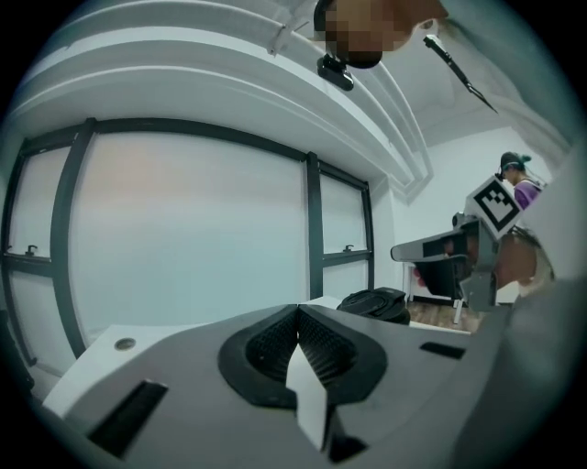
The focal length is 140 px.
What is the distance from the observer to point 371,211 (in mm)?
1609

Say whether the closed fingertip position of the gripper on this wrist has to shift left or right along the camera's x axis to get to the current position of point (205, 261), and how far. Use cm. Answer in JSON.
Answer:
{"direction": "left", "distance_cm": 52.5}

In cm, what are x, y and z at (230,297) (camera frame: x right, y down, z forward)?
(-40.1, 37.9, 77.0)

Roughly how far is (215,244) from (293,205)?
2.026 feet

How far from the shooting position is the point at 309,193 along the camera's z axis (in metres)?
1.098

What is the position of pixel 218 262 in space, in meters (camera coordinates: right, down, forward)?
(-0.454, 0.155, 0.749)

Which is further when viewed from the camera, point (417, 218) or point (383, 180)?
point (417, 218)

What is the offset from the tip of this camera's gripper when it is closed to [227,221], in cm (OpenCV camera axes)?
(-42.5, -14.5, 67.9)

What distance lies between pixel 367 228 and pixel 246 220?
141.3 cm

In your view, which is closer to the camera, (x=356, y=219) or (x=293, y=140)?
(x=293, y=140)

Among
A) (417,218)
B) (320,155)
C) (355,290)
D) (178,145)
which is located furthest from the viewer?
(417,218)

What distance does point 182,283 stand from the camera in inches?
24.81

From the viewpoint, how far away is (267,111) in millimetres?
668

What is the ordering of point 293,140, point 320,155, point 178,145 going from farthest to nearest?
1. point 320,155
2. point 293,140
3. point 178,145

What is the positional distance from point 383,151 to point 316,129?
0.903 m

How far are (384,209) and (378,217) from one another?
0.129 meters

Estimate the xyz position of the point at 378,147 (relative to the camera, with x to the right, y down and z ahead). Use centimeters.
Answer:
(86.8, -93.0, 117.6)

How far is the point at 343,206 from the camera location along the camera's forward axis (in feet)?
4.541

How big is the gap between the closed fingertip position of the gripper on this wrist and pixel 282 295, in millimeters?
929

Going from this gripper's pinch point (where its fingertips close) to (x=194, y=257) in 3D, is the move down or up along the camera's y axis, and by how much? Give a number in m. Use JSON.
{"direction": "down", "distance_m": 0.070}

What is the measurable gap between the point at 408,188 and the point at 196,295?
3.032m

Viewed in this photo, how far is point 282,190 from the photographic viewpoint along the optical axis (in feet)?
3.295

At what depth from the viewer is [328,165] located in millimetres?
1219

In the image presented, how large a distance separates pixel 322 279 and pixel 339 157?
1108mm

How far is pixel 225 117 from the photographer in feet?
2.201

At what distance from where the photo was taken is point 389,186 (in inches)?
55.96
